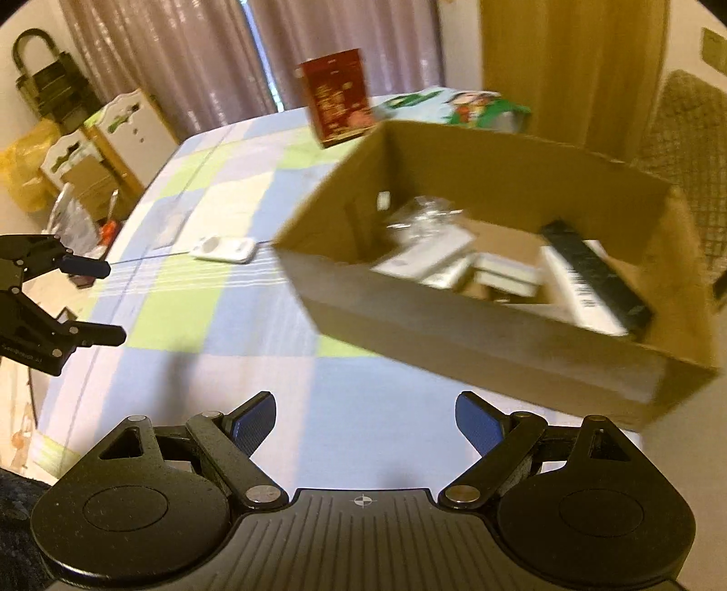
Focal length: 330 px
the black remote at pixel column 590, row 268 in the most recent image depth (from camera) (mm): 267
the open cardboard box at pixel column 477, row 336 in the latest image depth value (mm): 212
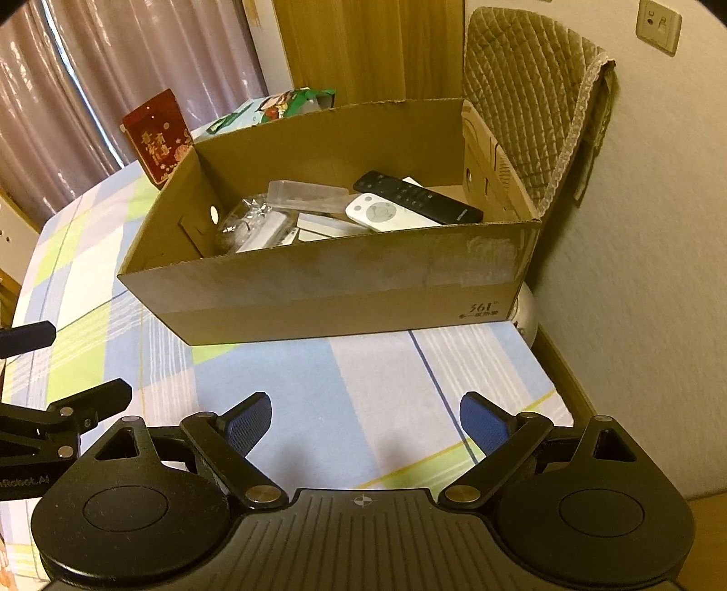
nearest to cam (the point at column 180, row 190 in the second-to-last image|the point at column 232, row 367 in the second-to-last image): point at column 232, row 367 in the second-to-last image
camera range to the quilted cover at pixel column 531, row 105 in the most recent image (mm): 542
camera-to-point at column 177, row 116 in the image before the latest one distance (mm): 1383
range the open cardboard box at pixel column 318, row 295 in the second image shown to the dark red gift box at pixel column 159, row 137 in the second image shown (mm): 472
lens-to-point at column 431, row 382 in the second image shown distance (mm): 278
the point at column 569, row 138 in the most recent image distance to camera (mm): 485
